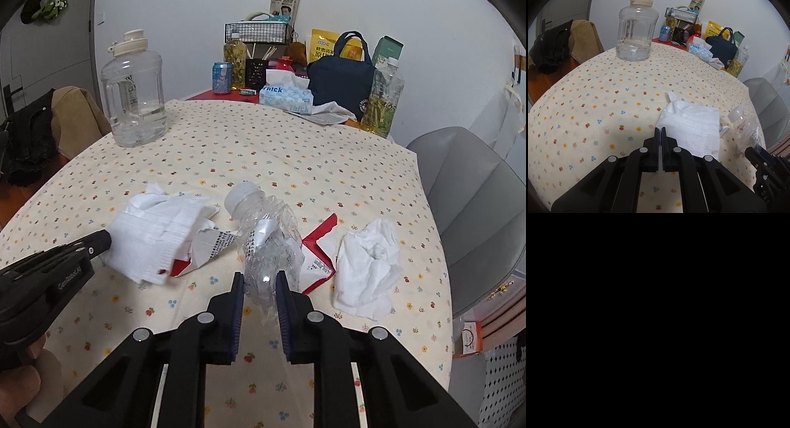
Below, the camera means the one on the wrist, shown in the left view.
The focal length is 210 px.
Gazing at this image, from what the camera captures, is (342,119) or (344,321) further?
(342,119)

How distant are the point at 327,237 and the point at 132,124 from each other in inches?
14.68

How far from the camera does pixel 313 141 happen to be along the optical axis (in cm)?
39.4

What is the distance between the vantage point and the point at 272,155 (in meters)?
0.327

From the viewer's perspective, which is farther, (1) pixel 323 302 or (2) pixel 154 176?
(2) pixel 154 176

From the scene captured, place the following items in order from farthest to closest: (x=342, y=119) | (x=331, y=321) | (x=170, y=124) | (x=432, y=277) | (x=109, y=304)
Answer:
(x=342, y=119) > (x=170, y=124) > (x=432, y=277) > (x=109, y=304) > (x=331, y=321)

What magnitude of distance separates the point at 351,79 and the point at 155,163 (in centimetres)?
55.4

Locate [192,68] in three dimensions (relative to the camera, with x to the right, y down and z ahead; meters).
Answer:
(-0.360, -0.760, 0.883)

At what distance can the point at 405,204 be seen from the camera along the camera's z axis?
0.933 ft

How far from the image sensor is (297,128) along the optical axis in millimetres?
428

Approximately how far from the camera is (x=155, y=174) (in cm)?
27.4

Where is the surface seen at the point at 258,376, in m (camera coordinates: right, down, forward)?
(-0.002, 0.115, 0.120)

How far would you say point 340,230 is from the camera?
0.753 ft

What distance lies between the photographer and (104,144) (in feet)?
1.136

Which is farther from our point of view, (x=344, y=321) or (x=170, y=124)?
(x=170, y=124)

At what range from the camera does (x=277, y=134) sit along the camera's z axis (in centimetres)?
39.9

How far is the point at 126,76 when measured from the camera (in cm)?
24.7

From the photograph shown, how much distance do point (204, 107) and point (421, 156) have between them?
0.624 metres

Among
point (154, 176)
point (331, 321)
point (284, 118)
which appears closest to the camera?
point (331, 321)

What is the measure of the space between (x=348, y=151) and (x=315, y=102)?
281 millimetres

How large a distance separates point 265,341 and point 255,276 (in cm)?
6.2

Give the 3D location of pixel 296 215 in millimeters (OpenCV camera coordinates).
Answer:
(38, 2, 239)

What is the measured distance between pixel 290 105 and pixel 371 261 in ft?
1.467
